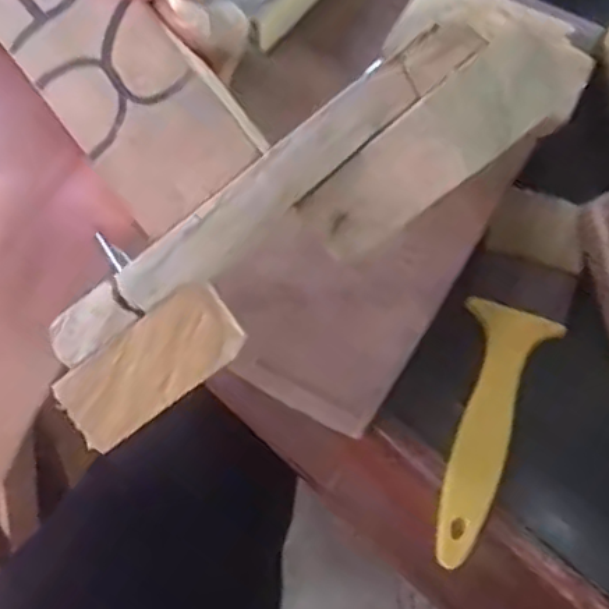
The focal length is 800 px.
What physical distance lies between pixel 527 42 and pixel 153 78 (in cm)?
10.1

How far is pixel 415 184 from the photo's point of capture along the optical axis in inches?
8.15

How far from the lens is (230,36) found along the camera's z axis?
251 mm

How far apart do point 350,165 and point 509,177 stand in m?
0.195

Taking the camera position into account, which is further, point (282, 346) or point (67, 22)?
point (282, 346)

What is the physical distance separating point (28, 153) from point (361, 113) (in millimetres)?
108

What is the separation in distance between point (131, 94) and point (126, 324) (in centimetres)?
6.6

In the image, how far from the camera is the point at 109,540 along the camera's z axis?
0.485 m

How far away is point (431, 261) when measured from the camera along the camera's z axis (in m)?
0.371

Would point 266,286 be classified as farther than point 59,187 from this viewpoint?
Yes

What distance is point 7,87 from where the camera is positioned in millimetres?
239

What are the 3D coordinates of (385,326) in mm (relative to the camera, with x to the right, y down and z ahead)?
(35, 10, 351)

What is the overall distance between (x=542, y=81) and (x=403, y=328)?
0.546 ft

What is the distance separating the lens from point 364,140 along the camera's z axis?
20.8 cm

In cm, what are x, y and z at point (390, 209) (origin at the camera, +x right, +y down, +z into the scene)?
(2.3, -2.5, 21.3)

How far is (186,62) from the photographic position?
221 mm

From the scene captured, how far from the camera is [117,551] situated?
1.594 feet

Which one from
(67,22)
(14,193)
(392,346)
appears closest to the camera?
(67,22)

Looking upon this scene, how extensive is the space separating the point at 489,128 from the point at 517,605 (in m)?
0.404

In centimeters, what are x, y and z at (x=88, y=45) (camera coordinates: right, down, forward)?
(-6.2, -7.4, 22.7)

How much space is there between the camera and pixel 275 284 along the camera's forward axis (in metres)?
0.354

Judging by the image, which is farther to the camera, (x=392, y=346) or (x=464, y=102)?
(x=392, y=346)

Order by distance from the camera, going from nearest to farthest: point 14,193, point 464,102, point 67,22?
point 464,102 < point 67,22 < point 14,193
